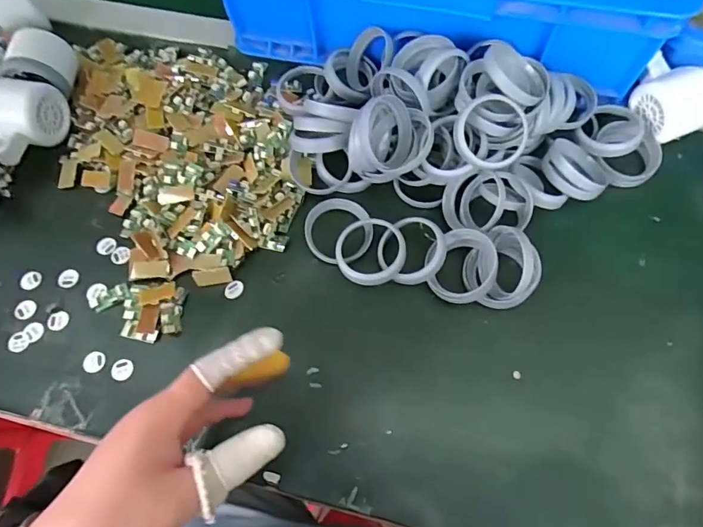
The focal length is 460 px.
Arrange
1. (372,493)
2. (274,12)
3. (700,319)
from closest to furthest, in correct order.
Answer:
(372,493)
(700,319)
(274,12)

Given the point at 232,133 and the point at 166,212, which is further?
the point at 232,133

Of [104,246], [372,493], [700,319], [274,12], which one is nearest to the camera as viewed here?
[372,493]

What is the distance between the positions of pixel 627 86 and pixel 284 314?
1.264 feet

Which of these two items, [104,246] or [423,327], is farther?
[104,246]

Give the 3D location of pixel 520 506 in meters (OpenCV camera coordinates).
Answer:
(0.118, 0.170, 0.321)

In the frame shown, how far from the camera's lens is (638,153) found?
43.8cm

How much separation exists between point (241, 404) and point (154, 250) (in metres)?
0.17

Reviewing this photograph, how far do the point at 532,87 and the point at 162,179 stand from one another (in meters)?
0.35

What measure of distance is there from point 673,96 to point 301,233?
37.0 cm

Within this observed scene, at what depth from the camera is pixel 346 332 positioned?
386 mm

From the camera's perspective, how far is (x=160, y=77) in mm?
507

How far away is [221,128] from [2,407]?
0.31 m

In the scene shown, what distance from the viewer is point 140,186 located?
45.5 cm

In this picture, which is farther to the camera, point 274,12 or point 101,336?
point 274,12

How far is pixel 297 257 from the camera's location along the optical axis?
1.336ft

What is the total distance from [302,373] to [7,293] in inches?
10.94

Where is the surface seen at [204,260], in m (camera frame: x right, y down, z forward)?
(-0.130, -0.003, 0.413)

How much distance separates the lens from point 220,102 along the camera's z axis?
481 millimetres

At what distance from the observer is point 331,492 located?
1.092 ft

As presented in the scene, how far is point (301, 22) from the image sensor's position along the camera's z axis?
1.533ft

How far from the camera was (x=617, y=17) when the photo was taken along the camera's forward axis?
37.5 centimetres

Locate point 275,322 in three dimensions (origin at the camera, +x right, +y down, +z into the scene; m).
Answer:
(-0.063, 0.049, 0.388)
